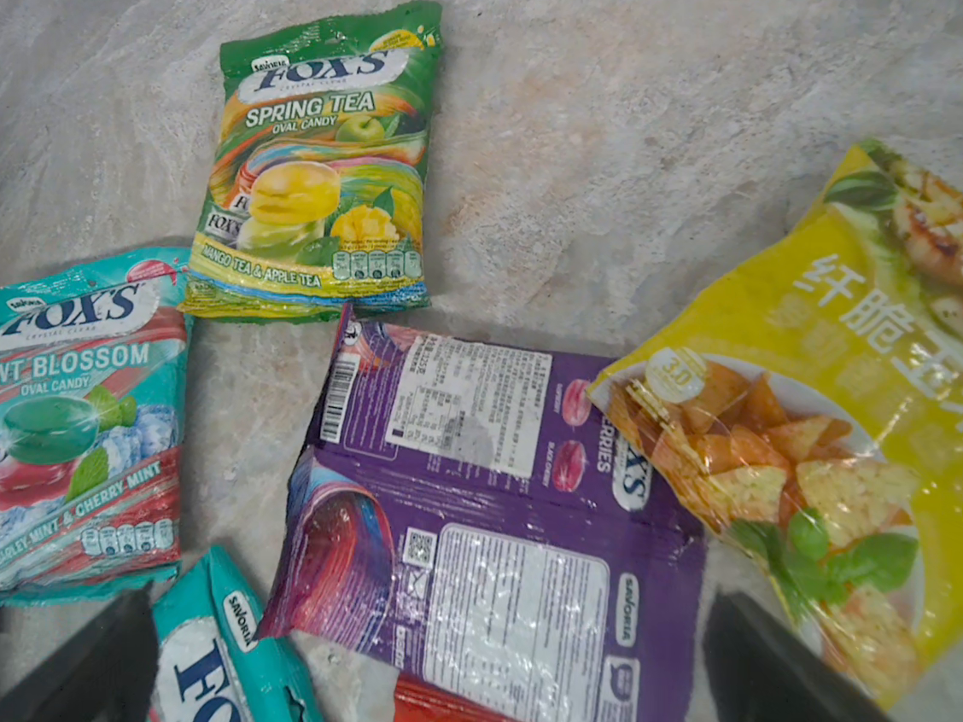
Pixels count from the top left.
Q: If the yellow packet at (901, 405) is towed to the right on screen, is it being pulled toward the face-down purple packet at (501, 521)?
A: no
Q: Which way, left or right, should you tell someone standing behind the camera and facing the same way to turn so the yellow packet at (901, 405) is straight ahead?
A: right
